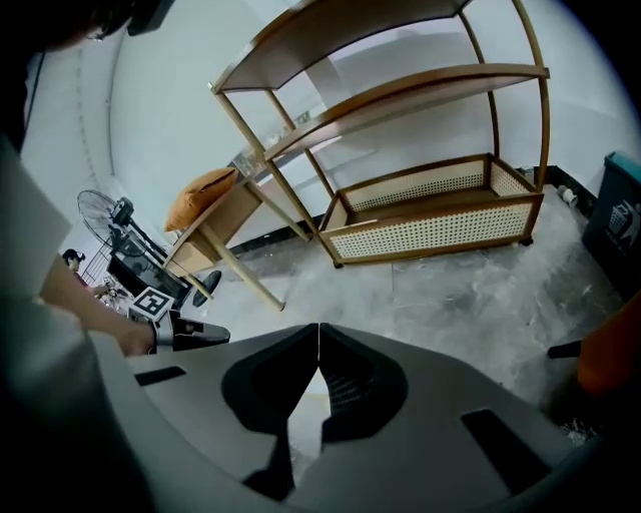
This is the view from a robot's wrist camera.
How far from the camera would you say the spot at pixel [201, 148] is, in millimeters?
755 millimeters or so.
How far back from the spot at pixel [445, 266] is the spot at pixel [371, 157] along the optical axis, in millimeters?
I'd say 124 millimeters.
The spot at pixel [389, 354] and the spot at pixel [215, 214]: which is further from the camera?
The spot at pixel [215, 214] sits farther back.
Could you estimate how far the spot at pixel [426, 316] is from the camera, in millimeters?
327 millimeters from the camera.
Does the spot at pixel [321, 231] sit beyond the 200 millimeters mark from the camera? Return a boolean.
true
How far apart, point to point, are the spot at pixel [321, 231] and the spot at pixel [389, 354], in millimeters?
About 420 millimeters.
